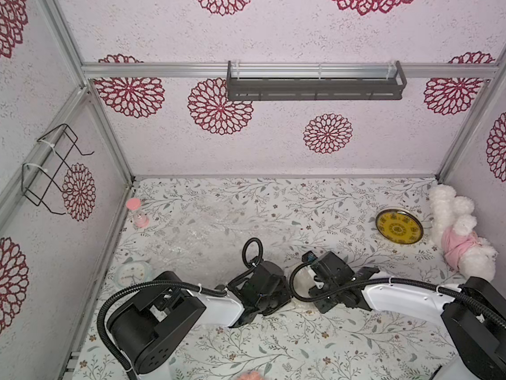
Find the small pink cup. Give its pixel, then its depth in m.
(141, 220), 1.083 m
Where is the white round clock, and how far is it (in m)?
(127, 275), 0.950 m
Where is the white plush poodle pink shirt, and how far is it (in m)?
(455, 222), 0.938 m
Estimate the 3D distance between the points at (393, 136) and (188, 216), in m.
0.76
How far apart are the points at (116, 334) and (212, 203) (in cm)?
70.6
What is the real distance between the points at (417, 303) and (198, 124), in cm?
86.2
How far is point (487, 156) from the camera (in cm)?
104.4
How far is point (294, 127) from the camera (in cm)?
112.5
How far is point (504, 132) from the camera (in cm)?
96.5
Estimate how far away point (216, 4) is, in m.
0.83
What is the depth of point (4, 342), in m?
0.70
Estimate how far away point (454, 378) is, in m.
0.58
